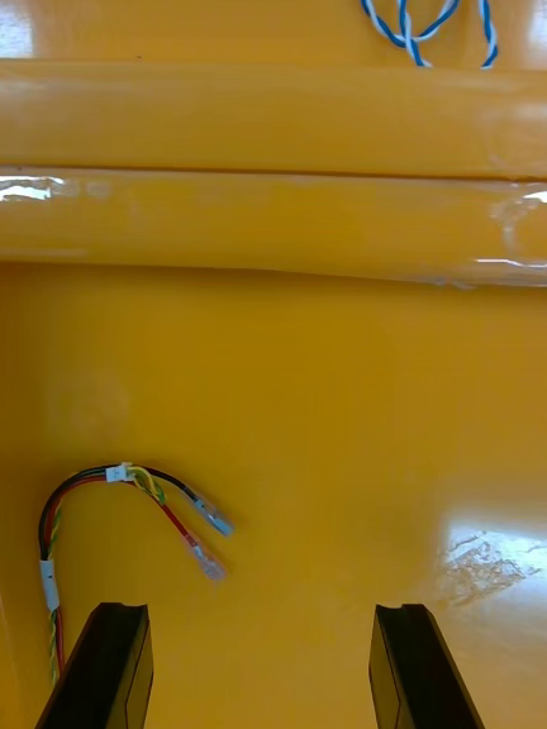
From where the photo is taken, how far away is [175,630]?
0.645 ft

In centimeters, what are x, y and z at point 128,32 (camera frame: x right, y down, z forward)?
(-3.8, -8.7, 13.1)

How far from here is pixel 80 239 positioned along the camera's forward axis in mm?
86

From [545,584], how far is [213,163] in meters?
0.187

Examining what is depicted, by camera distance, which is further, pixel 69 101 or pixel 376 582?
pixel 376 582

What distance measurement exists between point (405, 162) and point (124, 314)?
103mm

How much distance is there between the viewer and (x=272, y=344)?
0.516 ft

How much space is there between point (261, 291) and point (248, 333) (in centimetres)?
1.4

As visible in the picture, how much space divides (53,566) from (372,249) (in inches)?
6.90

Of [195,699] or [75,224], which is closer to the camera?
[75,224]

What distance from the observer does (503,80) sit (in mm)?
76

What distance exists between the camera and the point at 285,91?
0.254 feet

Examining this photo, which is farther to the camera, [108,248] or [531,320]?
[531,320]

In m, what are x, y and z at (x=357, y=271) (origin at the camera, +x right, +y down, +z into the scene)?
(0.014, -0.016, 0.087)

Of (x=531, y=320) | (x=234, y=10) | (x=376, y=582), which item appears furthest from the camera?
(x=376, y=582)

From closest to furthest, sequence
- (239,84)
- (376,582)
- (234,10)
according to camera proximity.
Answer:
(239,84)
(234,10)
(376,582)

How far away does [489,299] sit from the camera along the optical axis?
0.492ft

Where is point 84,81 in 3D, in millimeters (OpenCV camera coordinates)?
(-30, -45, 79)

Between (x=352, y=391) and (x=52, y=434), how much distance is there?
0.339 ft

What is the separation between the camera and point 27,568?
0.190 m

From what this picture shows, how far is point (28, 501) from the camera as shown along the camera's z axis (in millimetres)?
180

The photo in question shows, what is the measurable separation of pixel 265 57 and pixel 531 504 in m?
0.162

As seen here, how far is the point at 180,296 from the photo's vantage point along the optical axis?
0.154 metres
